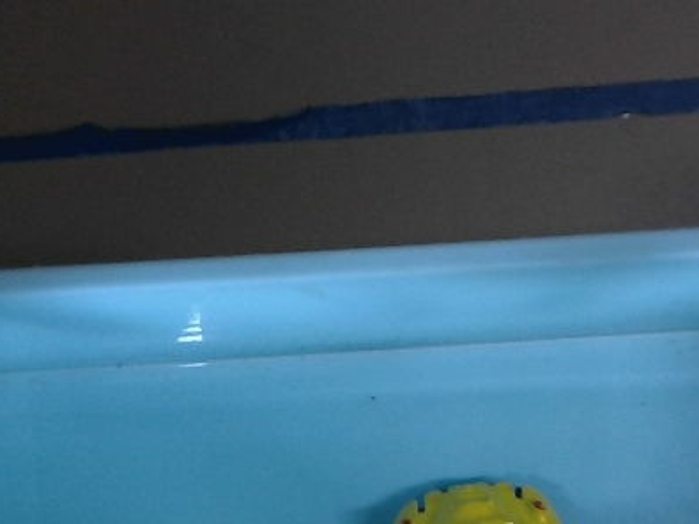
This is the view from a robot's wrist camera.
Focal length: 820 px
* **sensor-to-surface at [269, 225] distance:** 23 centimeters
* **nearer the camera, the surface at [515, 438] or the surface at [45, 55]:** The surface at [515, 438]
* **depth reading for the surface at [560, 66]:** 23 centimeters
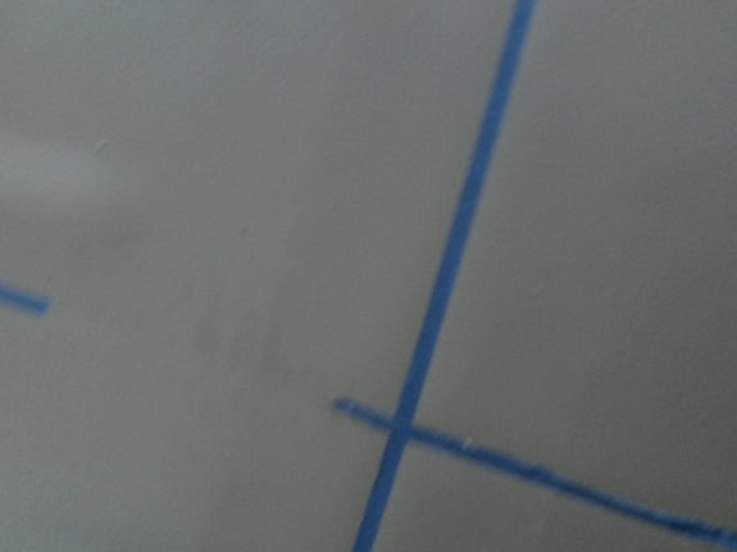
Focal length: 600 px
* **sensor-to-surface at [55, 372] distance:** 33 centimeters
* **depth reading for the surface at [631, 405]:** 29 centimeters
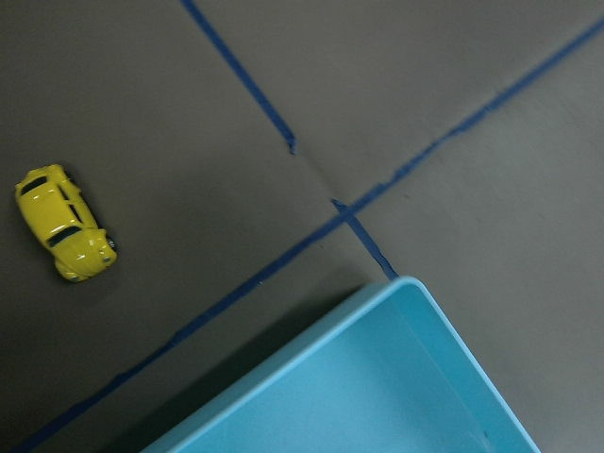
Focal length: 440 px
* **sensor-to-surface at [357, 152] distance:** 40 centimeters
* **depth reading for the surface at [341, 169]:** 40 centimeters
